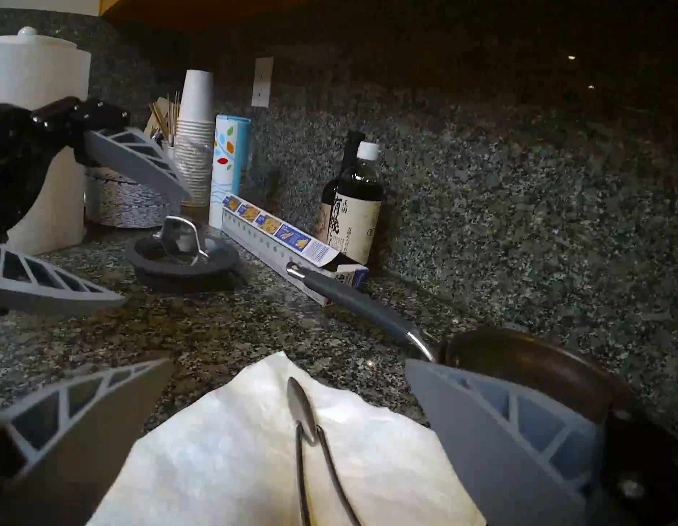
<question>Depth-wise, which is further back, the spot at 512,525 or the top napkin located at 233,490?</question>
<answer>the top napkin located at 233,490</answer>
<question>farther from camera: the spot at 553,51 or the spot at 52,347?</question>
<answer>the spot at 553,51</answer>
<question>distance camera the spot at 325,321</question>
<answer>about 0.428m</answer>
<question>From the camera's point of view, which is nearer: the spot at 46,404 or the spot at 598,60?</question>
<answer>the spot at 46,404</answer>
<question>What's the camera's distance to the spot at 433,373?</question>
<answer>about 0.096m</answer>
